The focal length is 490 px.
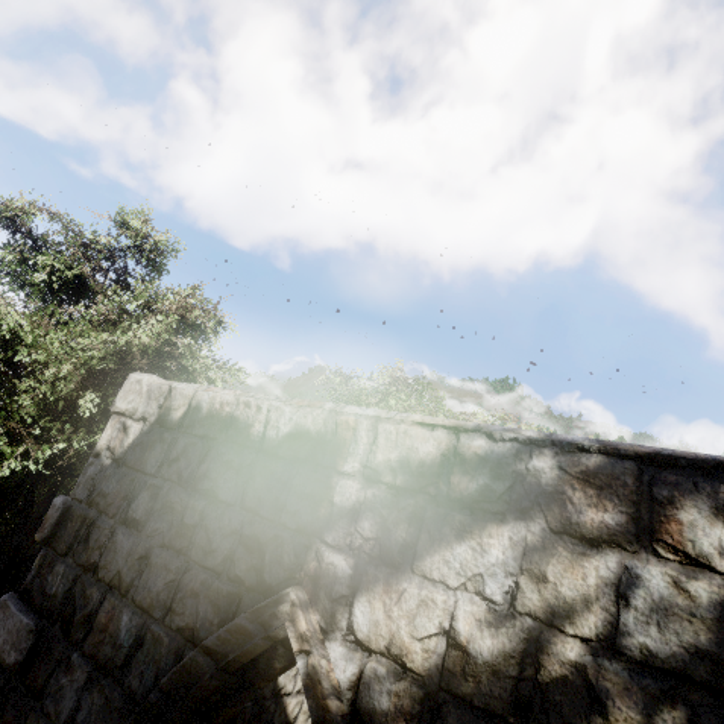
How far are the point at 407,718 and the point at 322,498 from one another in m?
1.22

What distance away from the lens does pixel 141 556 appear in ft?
12.8

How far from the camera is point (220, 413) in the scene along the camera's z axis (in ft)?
13.6

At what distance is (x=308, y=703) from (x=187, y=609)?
117 centimetres

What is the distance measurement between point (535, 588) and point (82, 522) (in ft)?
12.8

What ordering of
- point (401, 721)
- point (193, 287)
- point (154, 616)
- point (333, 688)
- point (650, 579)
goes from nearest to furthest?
point (650, 579)
point (401, 721)
point (333, 688)
point (154, 616)
point (193, 287)

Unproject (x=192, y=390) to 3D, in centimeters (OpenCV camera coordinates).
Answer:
(-156, 25, 450)

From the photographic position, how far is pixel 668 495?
7.48ft

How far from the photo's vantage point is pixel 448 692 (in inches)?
95.7

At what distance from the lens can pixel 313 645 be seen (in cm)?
277

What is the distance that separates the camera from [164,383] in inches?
190

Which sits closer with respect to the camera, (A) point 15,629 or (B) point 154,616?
(B) point 154,616

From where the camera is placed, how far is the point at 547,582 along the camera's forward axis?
2.40 m

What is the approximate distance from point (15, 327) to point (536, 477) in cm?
832

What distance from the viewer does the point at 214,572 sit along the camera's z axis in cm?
346

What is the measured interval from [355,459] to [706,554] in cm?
188

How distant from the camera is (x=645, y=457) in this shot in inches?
94.0

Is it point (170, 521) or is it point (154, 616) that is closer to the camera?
point (154, 616)

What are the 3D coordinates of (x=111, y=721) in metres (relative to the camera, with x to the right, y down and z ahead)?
(-1.61, 2.30, 3.37)

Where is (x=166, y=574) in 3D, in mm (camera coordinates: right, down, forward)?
(-1415, 1521, 3681)

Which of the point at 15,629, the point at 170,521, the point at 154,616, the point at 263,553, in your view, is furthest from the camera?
the point at 15,629

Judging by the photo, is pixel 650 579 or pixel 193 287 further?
pixel 193 287

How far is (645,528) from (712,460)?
0.44 m
